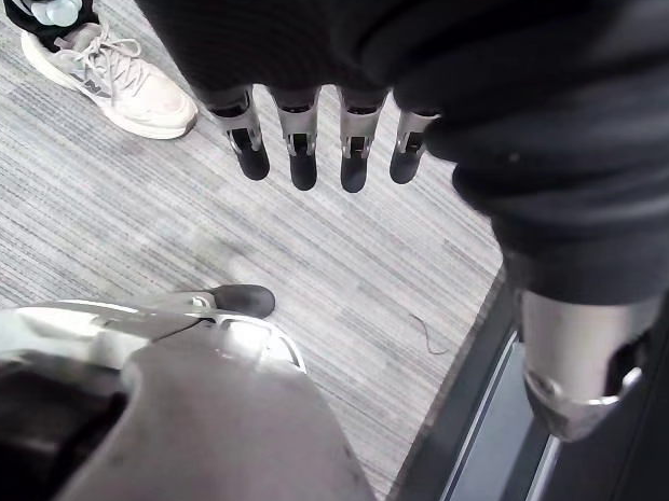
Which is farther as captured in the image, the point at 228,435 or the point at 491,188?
the point at 228,435

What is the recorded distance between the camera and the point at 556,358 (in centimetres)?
7.5

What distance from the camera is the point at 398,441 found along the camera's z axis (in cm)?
60.9

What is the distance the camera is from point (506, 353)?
55.7cm

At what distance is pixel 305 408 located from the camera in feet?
0.446

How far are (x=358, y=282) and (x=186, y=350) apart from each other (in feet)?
1.637

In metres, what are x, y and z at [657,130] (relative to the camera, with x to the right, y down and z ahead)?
(0.045, -0.017, 0.045)

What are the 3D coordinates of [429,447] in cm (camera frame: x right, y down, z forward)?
(17.9, 37.0, 59.7)

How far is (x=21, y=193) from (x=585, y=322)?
70.2 centimetres

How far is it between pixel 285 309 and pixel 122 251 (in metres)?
0.282

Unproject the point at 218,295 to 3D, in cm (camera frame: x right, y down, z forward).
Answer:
(-18.9, 7.4, 53.2)

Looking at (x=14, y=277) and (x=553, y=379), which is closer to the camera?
(x=553, y=379)

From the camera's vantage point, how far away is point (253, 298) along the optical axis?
0.548m

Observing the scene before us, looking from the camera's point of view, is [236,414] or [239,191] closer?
[236,414]

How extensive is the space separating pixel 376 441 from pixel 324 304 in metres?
0.274

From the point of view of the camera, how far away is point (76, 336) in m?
0.153

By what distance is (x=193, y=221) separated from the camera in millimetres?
571

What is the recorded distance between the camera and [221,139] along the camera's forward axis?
0.600 metres

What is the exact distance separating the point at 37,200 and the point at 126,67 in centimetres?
25.9

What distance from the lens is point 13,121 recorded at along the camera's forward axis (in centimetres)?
51.9

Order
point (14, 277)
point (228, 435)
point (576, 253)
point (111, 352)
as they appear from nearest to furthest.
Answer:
point (576, 253) < point (228, 435) < point (111, 352) < point (14, 277)

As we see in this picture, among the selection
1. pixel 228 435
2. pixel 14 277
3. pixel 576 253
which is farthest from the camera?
pixel 14 277

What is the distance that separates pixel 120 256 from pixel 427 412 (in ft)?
2.041
